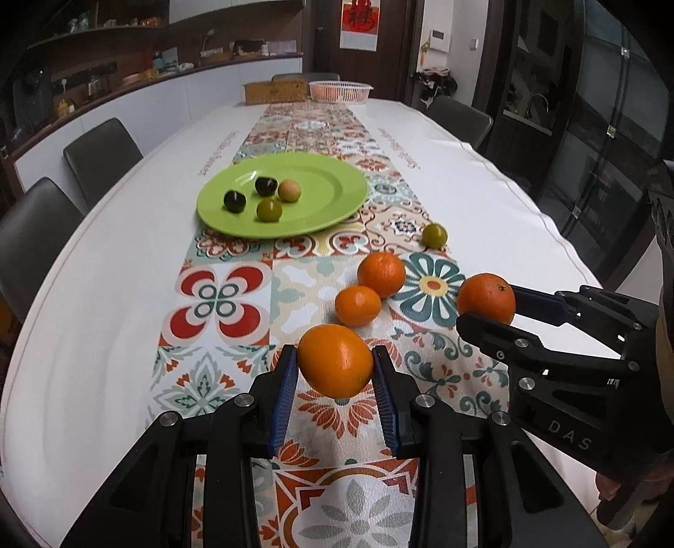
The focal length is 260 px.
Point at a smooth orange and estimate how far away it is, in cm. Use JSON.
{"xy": [335, 362], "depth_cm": 10.3}
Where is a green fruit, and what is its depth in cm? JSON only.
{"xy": [270, 210], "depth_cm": 25.9}
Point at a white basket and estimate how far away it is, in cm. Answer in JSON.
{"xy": [324, 90], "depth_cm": 78.5}
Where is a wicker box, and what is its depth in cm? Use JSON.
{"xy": [282, 90], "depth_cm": 79.1}
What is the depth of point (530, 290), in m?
0.133
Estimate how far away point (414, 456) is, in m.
0.064
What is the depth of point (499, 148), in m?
1.566
